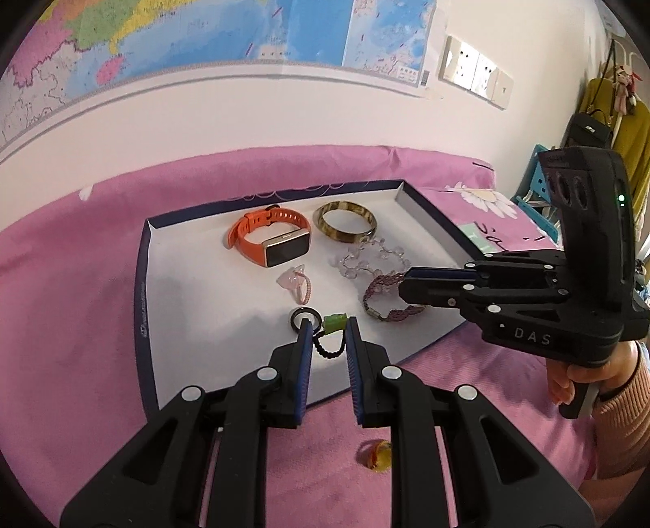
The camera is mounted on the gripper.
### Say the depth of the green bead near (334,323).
12.4 centimetres.

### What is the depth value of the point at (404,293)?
16.5 centimetres.

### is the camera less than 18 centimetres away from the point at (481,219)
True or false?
False.

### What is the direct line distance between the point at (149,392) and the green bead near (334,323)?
11.1 centimetres.

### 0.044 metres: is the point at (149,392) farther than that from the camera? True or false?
True.

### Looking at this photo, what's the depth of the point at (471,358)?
17.0 centimetres.

